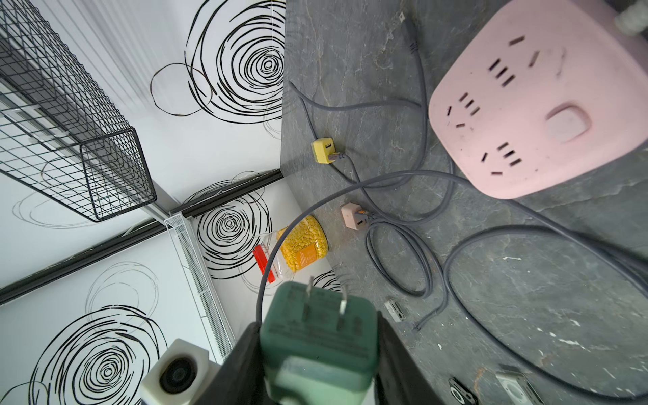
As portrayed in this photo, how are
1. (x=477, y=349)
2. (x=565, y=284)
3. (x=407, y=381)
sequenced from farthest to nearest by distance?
(x=477, y=349)
(x=565, y=284)
(x=407, y=381)

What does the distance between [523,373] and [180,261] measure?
33.19 inches

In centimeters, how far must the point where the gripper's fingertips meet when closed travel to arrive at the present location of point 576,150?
16.3

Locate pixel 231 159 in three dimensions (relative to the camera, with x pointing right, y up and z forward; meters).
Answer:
(-0.280, 0.129, 0.740)

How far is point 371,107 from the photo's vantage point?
0.295 metres

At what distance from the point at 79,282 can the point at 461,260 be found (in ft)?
3.283

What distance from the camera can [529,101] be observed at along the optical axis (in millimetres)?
133

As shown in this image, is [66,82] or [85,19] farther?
[66,82]

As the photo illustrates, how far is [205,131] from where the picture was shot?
1.928 ft

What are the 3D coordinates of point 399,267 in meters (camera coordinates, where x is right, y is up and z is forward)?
(0.139, -0.104, 0.386)

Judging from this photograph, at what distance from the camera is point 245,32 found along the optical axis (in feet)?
1.418

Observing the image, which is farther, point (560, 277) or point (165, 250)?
point (165, 250)

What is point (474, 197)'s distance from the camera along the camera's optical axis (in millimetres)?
219

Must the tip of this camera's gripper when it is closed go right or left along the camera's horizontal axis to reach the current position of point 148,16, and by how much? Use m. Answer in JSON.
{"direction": "left", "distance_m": 0.258}

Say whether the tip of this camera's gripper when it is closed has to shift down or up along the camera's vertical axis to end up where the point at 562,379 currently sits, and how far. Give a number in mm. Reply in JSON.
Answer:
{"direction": "down", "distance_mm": 104}

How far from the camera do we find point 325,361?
0.245ft

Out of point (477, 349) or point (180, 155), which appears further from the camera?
point (180, 155)

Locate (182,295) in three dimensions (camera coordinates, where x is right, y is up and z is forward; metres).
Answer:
(-0.427, -0.277, 0.716)

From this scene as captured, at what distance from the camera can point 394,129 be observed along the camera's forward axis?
275 millimetres

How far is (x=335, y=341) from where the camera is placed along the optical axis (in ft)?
0.256

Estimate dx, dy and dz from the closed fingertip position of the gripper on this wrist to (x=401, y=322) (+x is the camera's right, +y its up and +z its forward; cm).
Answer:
(16.9, -17.5, 35.9)

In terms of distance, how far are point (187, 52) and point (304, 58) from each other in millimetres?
216

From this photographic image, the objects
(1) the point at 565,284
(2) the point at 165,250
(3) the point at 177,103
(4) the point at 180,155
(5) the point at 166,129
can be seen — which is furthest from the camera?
(2) the point at 165,250

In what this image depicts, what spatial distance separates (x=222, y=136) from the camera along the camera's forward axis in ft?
2.070

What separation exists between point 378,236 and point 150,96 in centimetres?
50.6

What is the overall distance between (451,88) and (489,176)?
0.222 ft

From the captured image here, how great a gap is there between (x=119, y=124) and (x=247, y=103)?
0.864ft
